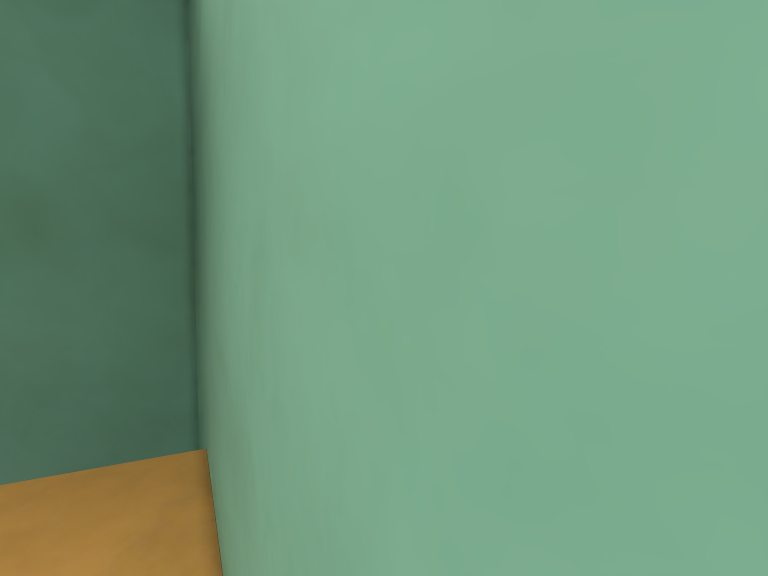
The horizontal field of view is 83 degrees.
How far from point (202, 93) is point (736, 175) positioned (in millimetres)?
1214

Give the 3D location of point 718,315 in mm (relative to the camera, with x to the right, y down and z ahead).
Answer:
(49, 4, 64)

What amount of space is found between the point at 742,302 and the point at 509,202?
5.2 cm

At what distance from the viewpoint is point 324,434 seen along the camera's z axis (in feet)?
0.79

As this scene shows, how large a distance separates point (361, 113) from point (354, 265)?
0.06m

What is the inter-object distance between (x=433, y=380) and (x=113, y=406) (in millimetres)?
2130

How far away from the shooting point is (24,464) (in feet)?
5.73

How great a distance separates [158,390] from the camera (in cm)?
191.4

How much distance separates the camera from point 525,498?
10.1cm

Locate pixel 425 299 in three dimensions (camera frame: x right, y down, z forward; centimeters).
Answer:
(1.3, 0.4, 13.9)

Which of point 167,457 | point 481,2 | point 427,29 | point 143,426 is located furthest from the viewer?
point 143,426

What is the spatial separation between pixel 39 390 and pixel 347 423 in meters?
2.06

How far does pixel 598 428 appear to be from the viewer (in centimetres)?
8.3

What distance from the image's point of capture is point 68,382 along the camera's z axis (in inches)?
69.27

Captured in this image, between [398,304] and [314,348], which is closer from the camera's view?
[398,304]

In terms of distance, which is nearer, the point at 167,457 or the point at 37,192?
the point at 167,457

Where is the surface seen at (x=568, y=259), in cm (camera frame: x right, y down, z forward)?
(3.7, -0.6, 8.8)

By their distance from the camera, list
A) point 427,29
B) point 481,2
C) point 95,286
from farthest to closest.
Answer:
point 95,286
point 427,29
point 481,2

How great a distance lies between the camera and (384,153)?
16.2 cm

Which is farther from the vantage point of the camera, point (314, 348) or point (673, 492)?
point (314, 348)

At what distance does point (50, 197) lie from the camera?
1621 millimetres

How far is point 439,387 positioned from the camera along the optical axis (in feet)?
0.44

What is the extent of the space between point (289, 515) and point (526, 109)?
0.33 metres
